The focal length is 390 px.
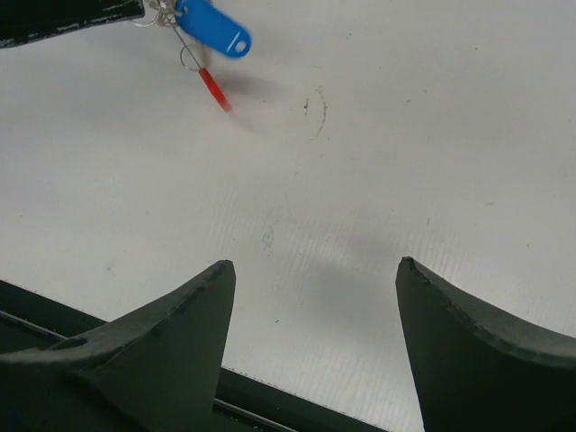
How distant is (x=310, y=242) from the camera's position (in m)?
0.33

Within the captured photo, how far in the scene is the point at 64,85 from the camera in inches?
15.09

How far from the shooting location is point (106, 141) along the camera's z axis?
36.9 centimetres

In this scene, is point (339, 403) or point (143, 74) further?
point (143, 74)

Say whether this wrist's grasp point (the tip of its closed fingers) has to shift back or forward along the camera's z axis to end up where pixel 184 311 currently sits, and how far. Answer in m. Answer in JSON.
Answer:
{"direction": "back", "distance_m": 0.053}

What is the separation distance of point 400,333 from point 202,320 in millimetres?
237

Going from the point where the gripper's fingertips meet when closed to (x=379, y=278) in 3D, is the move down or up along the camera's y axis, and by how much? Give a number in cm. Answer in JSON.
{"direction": "down", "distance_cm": 3.2}

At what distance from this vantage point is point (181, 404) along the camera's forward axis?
0.304ft

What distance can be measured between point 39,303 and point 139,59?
0.24 meters

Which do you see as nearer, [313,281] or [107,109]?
[313,281]

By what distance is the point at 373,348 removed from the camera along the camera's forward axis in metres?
0.31

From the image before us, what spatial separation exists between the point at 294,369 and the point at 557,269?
0.736ft

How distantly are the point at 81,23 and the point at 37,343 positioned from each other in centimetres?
29.2

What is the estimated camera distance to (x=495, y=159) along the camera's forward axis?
304 millimetres

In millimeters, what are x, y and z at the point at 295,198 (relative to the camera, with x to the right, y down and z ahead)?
(7, -15, 331)

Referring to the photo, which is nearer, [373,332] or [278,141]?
[373,332]

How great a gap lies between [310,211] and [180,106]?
15.3cm

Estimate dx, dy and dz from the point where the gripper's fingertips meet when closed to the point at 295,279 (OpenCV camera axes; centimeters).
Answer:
(-0.4, 3.4, 17.5)

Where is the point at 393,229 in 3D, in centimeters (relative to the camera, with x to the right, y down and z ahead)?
(8.7, 1.1, 31.3)

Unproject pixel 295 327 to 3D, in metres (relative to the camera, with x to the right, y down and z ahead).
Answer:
(0.007, 0.092, 0.321)

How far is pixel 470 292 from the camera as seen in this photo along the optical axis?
0.30 meters

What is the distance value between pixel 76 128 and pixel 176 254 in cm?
15.5

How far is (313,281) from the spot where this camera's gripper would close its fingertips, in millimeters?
176

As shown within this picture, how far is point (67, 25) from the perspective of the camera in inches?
7.82

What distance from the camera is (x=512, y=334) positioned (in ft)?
0.24
